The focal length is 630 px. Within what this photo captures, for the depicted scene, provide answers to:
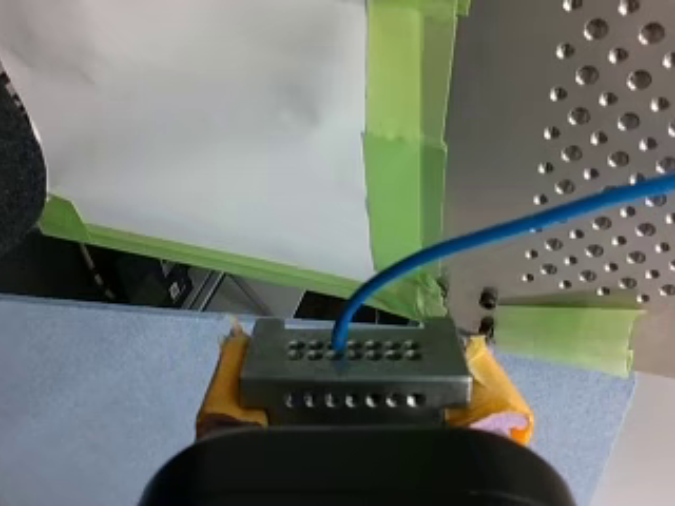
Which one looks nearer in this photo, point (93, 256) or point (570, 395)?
point (570, 395)

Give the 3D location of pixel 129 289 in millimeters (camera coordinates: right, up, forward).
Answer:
(-288, -51, 884)

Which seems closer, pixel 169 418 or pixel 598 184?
pixel 598 184

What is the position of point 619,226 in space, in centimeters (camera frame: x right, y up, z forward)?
(13.8, 1.3, 31.1)

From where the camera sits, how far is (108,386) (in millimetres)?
517

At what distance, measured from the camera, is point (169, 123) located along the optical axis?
0.379m

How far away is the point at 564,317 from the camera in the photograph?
0.365m

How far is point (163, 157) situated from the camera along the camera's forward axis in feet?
1.320

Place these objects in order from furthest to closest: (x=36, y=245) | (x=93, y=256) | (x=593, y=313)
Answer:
(x=93, y=256) → (x=36, y=245) → (x=593, y=313)

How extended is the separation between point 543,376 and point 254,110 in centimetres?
25.4

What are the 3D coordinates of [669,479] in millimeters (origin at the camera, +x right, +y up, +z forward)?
(248, -169, 470)

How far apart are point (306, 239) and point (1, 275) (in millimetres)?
440

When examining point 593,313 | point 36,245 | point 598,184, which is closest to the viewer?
point 598,184

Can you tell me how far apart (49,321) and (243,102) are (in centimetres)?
24.9

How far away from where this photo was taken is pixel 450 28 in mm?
267

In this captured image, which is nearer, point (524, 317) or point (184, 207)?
point (524, 317)

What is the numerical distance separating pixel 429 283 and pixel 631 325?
0.117m

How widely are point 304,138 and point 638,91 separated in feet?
0.529

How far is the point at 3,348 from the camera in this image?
50.9cm

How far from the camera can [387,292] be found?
0.417 meters

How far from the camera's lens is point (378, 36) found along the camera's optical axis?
281 mm

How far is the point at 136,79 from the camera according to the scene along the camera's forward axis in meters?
0.368

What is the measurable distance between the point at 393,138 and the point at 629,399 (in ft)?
0.819
